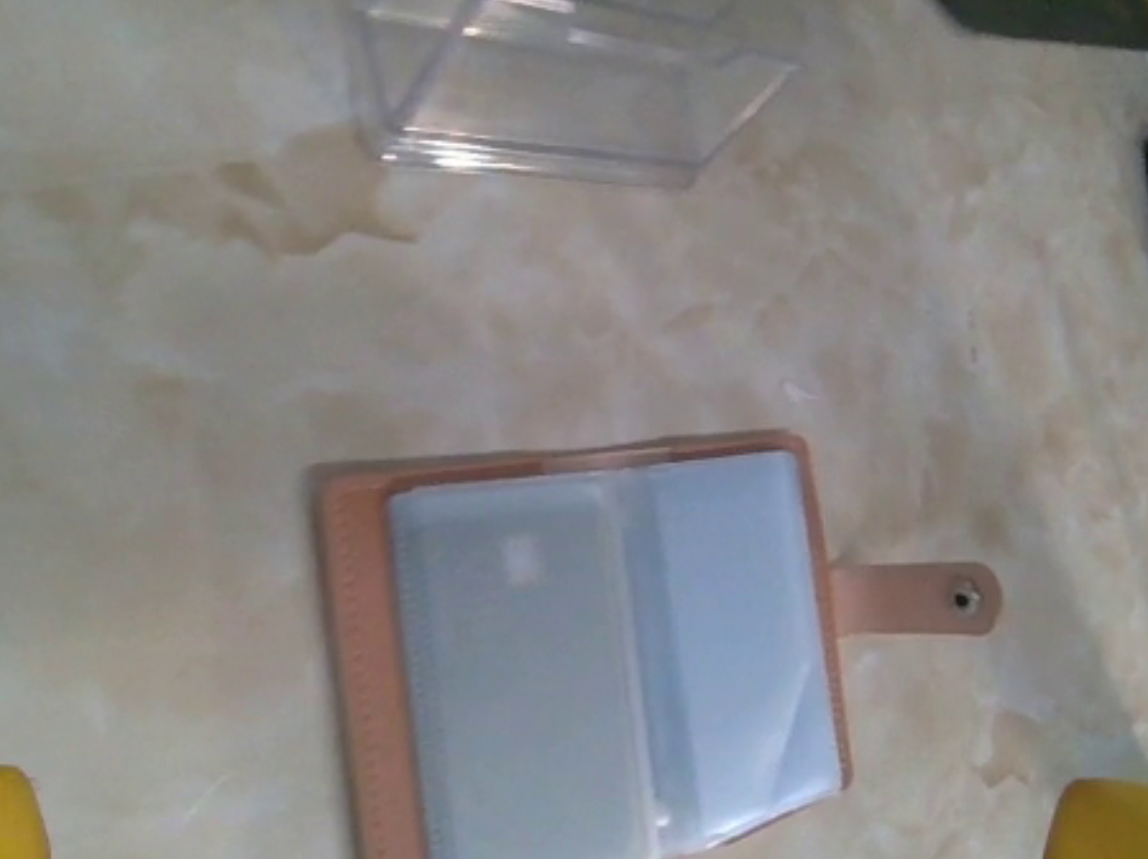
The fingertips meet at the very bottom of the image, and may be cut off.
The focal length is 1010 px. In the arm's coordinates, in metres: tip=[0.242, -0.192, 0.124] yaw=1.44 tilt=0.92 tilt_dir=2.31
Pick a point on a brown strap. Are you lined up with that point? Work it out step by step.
Brown strap: pixel (952, 596)
Where the gripper would land if lowered straight down: (139, 744)
Offset right in the image ≈ 0.211 m
Offset up in the image ≈ 0.034 m
Image right, in the arm's axes = (cos(yaw), sin(yaw)) = (cos(1.44), sin(1.44)) = (0.130, 0.991)
Image up, in the arm's axes = (-sin(yaw), cos(yaw)) = (-0.991, 0.130)
Move = offset right * image right + offset up * image up = 0.211 * (0.130, 0.991) + 0.034 * (-0.991, 0.130) = (-0.006, 0.214) m
Goal = tip + move = (0.242, -0.192) + (-0.006, 0.214) = (0.236, 0.022) m
Length of the move = sqrt((-0.006)^2 + 0.214^2) = 0.214 m
Lined up (within 0.02 m)? 0.214 >= 0.02, so no
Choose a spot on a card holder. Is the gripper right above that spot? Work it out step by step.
Card holder: pixel (589, 686)
Where the gripper would land if lowered straight down: (139, 744)
Offset right in the image ≈ 0.097 m
Offset up in the image ≈ 0.010 m
Image right, in the arm's axes = (cos(yaw), sin(yaw)) = (cos(1.44), sin(1.44)) = (0.130, 0.991)
Image up, in the arm's axes = (-sin(yaw), cos(yaw)) = (-0.991, 0.130)
Move = offset right * image right + offset up * image up = 0.097 * (0.130, 0.991) + 0.010 * (-0.991, 0.130) = (0.003, 0.097) m
Goal = tip + move = (0.242, -0.192) + (0.003, 0.097) = (0.245, -0.095) m
Length of the move = sqrt(0.003^2 + 0.097^2) = 0.097 m
Lined up (within 0.02 m)? 0.097 >= 0.02, so no
